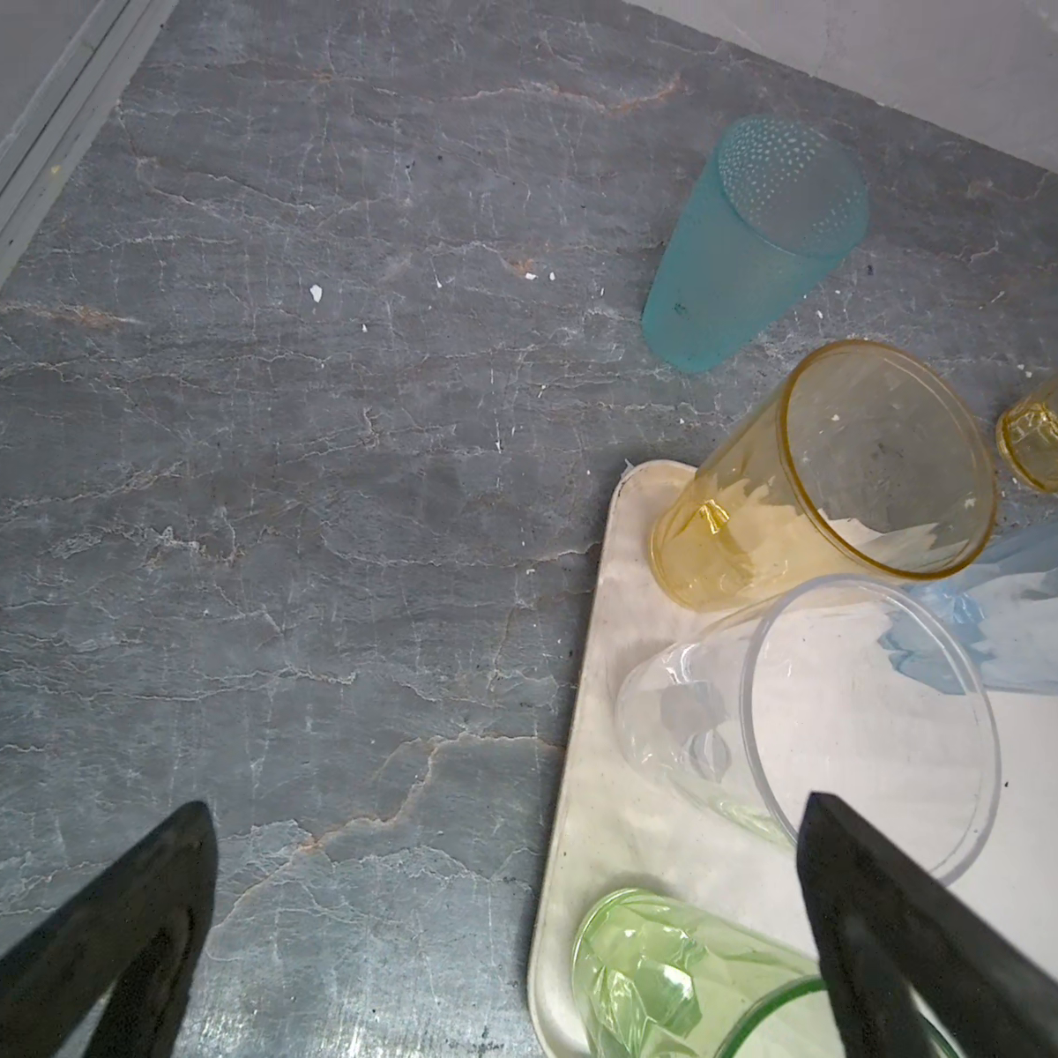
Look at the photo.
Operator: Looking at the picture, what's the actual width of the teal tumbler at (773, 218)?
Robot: ~7.1 cm
